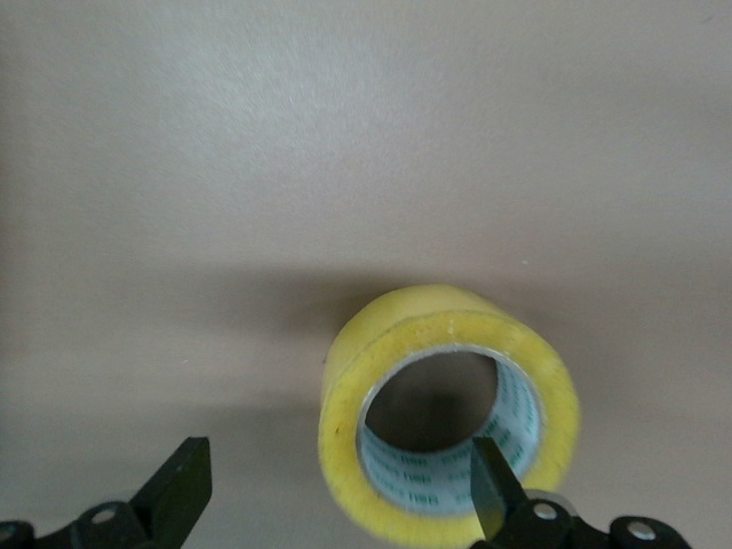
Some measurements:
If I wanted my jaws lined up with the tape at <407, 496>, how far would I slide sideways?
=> 26 mm right
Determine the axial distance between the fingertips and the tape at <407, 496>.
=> 19 mm
